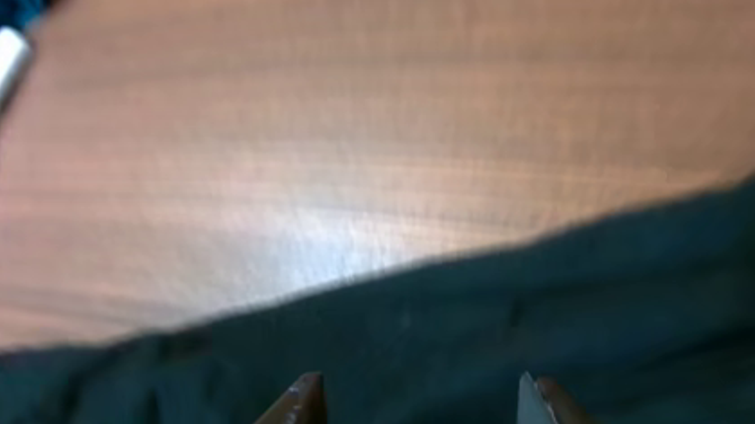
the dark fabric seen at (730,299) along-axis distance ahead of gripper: 7.7 cm
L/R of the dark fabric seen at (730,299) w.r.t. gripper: Right
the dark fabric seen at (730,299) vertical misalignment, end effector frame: Down: 3.4 cm
